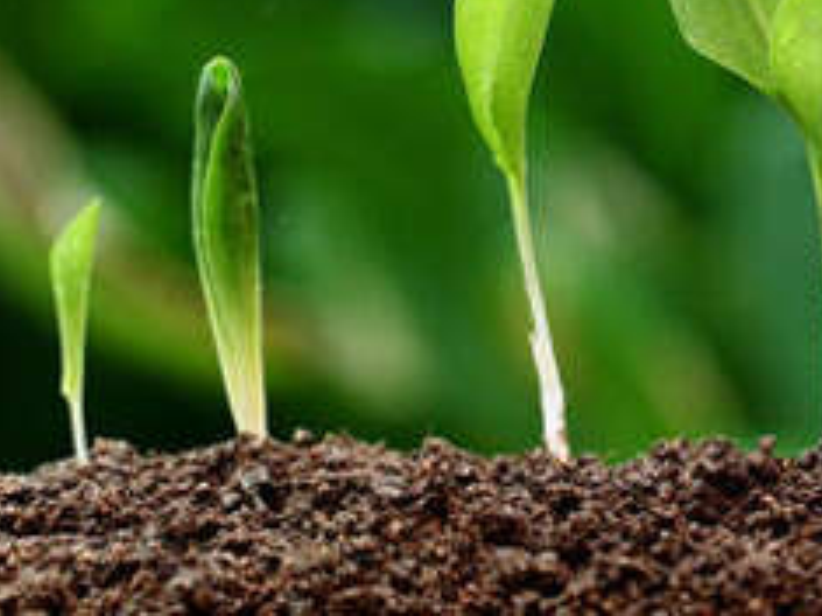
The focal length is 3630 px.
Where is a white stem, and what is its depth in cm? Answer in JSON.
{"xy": [540, 330], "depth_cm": 70.2}
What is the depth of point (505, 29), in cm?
69.4
